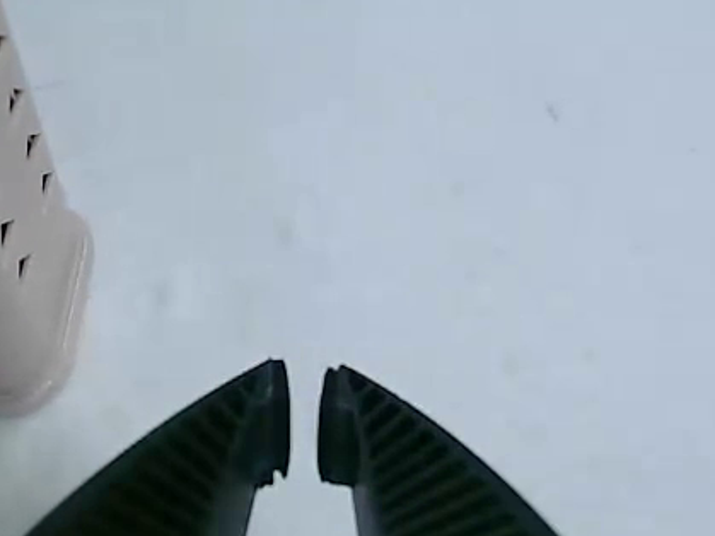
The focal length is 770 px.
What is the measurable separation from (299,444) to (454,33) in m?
0.180

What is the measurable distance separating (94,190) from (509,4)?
18.6 cm

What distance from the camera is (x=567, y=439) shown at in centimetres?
23.5

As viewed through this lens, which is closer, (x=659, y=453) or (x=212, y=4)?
(x=659, y=453)

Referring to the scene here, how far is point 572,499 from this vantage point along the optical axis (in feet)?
0.742

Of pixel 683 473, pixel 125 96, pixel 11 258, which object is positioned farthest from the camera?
pixel 125 96

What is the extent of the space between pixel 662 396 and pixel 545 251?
5.9 centimetres

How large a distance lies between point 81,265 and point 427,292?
0.111m

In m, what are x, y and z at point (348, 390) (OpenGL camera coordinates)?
(-0.001, -0.020, -0.128)

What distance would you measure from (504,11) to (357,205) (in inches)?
4.61

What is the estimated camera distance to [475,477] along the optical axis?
105 mm

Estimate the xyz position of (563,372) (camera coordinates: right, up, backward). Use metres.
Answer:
(0.064, -0.033, -0.246)

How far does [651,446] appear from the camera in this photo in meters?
0.237

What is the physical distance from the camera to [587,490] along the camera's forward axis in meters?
0.228

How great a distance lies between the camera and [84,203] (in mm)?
258

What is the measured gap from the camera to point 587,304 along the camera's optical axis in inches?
10.20

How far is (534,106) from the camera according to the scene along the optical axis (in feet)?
0.984

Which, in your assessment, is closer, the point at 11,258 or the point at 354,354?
the point at 11,258

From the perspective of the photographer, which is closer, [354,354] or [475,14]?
[354,354]

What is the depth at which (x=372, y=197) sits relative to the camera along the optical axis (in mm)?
272

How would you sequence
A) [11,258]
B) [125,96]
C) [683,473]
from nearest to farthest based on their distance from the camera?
[11,258]
[683,473]
[125,96]

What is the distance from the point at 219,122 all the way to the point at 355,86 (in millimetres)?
54

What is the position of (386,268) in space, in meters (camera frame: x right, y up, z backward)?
(0.010, 0.000, -0.258)
